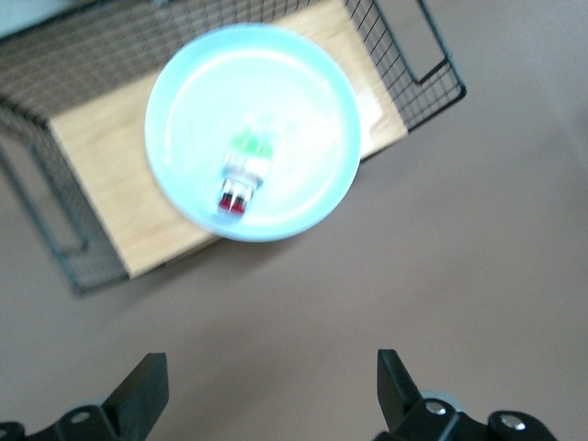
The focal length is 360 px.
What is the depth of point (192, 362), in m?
0.465
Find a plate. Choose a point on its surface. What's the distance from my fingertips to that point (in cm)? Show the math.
Where the fingertips would meet: at (274, 359), depth ≈ 16.4 cm
Plate: at (258, 83), depth ≈ 32.7 cm
Forward = object depth − fingertip depth = 32.7 − 16.4 = 16.3 cm
Right of the fingertips ≈ -2.5 cm
Down from the fingertips ≈ -19.2 cm
Distance = √(forward² + right² + down²) = √(16.3² + (-2.5)² + (-19.2)²) = 25.3 cm
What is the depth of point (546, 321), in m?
0.553
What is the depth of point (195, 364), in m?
0.465
